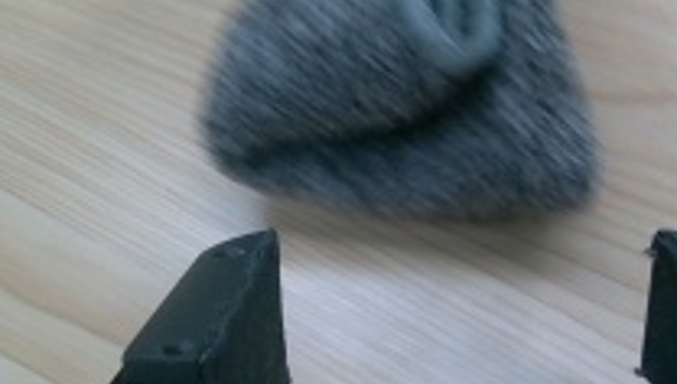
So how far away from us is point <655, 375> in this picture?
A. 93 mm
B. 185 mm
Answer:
A
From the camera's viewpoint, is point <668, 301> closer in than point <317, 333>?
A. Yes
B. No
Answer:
A
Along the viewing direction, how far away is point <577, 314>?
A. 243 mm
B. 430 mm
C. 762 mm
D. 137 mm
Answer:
D
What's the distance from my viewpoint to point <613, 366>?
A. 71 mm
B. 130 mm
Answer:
B
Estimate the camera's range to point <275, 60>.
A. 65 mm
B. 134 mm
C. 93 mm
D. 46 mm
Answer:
B
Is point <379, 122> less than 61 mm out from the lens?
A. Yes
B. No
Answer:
B
